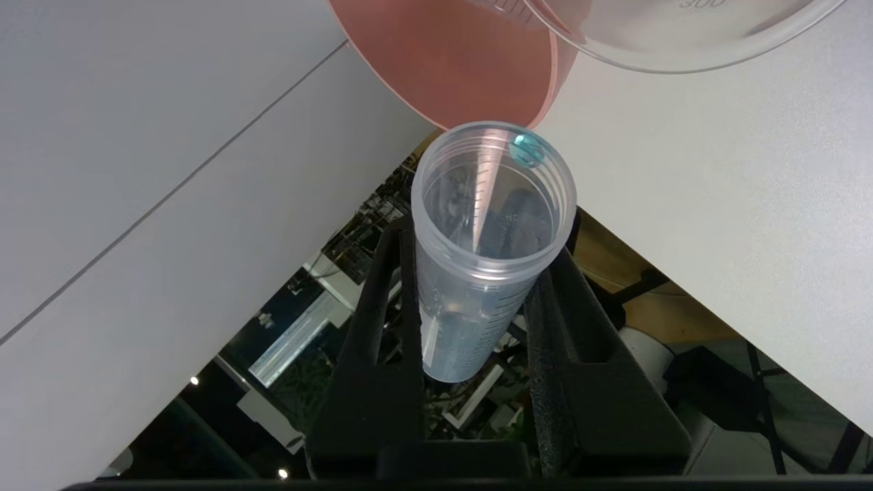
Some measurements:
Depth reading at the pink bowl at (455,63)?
26.7 cm

